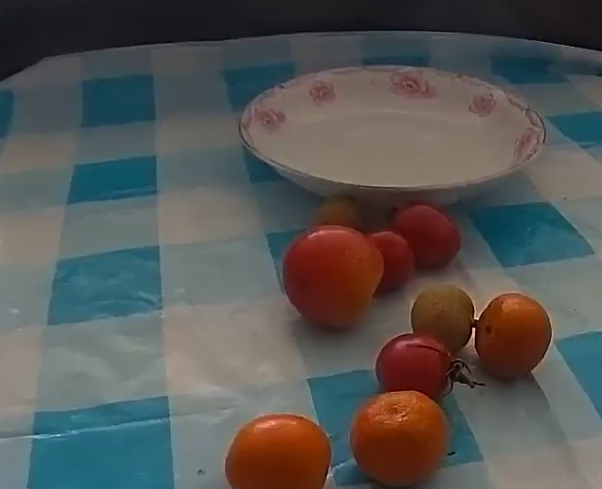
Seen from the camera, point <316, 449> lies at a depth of twenty-one centimetres.
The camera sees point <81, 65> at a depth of fifty-one centimetres.
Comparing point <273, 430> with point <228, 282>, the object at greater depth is point <228, 282>.
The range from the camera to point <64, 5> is forty-nine centimetres.
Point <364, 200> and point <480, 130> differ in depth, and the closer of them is point <364, 200>.
